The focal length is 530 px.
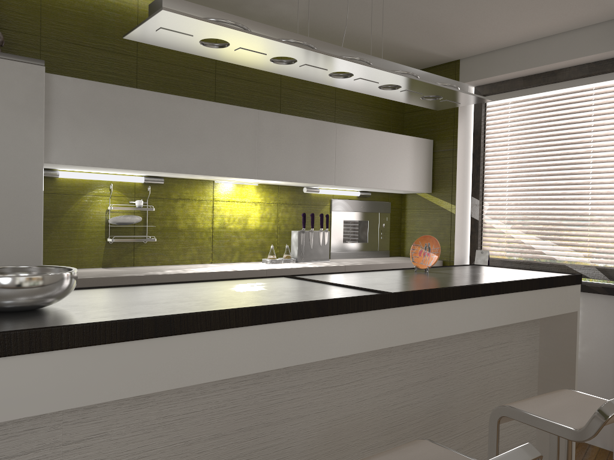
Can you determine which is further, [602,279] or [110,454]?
[602,279]

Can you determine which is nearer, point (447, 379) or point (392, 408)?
point (392, 408)

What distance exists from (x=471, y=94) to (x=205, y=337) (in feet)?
5.64

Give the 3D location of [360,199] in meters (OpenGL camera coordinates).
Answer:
(0.44, 0.25, -4.32)

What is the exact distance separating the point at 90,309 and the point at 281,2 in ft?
7.65

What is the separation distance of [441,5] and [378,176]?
127cm

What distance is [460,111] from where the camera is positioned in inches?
165

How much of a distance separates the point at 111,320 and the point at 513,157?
11.4 feet

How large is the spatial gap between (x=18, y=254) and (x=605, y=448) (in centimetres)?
351

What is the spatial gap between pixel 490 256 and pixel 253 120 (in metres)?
10.3

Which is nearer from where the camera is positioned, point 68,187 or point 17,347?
point 17,347

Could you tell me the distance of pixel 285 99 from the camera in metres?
3.82

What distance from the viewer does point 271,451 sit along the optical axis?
6.08 ft

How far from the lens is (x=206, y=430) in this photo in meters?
1.69

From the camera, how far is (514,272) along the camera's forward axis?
114 inches

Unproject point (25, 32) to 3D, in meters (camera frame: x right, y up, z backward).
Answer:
(-1.47, 1.03, -2.77)

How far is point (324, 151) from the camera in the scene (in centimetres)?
362

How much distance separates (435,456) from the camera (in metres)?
1.48

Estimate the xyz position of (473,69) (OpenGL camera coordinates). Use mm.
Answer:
(1277, 1226, -4065)

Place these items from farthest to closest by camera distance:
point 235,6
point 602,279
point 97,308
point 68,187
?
point 602,279 > point 235,6 > point 68,187 > point 97,308

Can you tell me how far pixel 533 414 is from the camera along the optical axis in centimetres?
183

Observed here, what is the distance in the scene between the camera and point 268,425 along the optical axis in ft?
6.04

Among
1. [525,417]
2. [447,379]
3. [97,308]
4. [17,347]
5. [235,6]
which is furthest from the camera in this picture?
[235,6]
